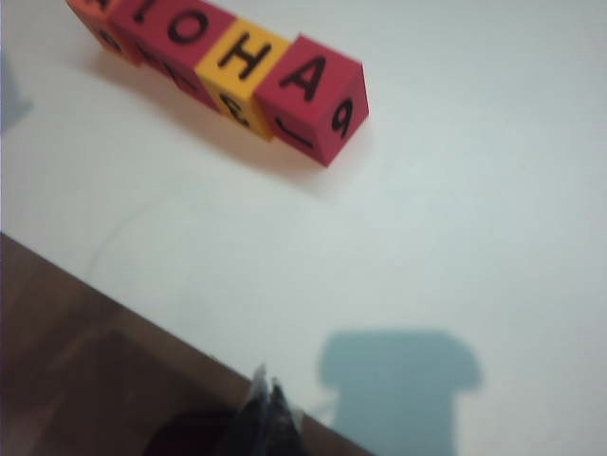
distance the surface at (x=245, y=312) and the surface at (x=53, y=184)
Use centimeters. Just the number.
20.1

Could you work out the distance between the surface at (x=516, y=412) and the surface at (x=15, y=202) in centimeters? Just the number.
38.7

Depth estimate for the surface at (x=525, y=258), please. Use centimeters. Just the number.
25.2

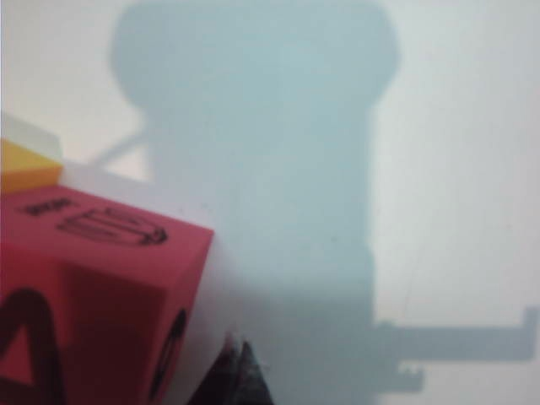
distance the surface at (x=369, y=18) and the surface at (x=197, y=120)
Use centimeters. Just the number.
5.9

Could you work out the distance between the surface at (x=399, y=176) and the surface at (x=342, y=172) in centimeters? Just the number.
1.8

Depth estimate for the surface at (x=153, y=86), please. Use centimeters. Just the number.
11.7

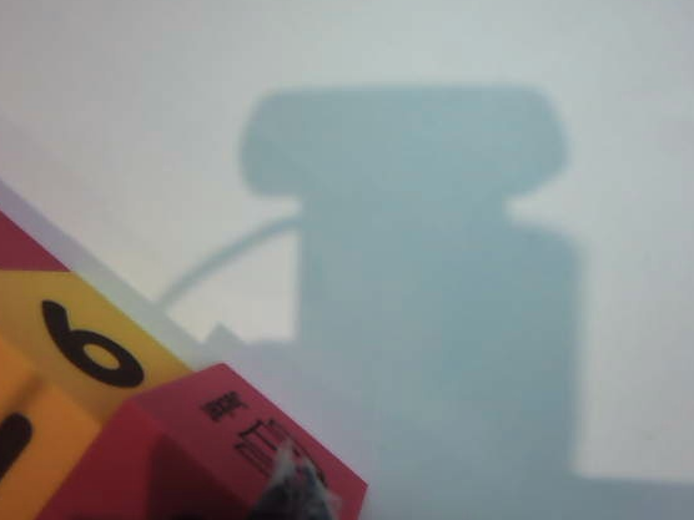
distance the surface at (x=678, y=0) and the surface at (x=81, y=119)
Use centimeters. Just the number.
16.1

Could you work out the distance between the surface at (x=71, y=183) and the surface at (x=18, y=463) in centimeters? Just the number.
8.3

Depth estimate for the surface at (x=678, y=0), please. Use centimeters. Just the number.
14.1

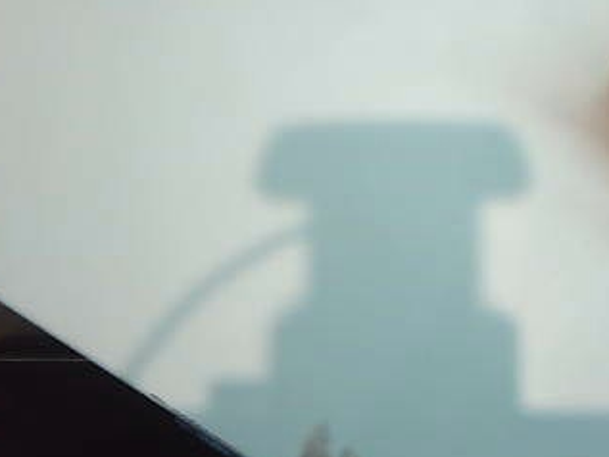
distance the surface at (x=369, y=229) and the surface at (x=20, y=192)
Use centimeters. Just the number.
12.1

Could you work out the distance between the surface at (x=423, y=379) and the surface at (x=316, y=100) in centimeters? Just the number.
10.2

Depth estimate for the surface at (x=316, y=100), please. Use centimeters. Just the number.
30.4

